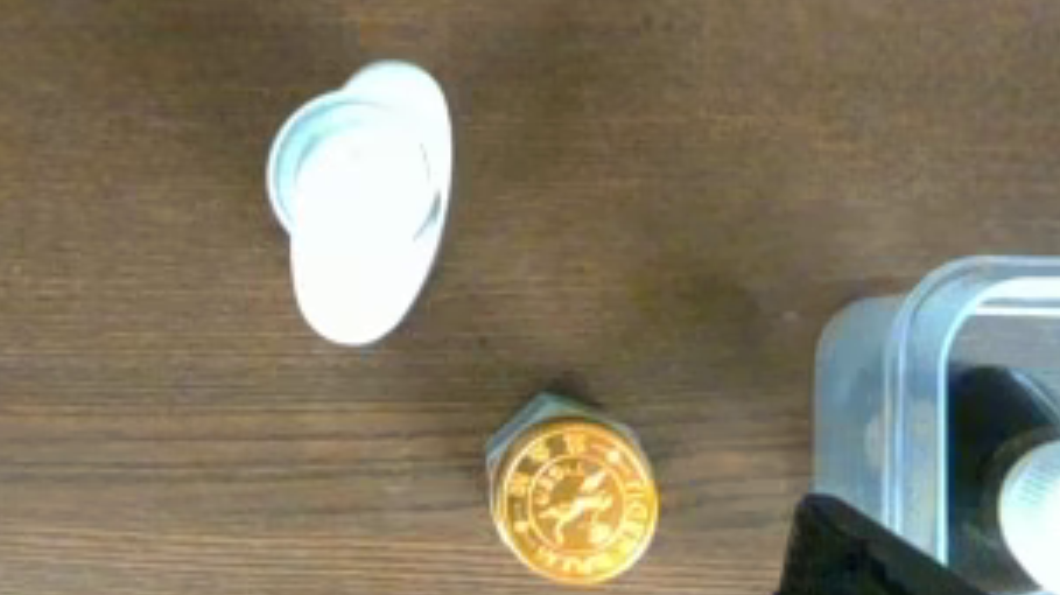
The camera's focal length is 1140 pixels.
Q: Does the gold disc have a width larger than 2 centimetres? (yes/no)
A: Yes.
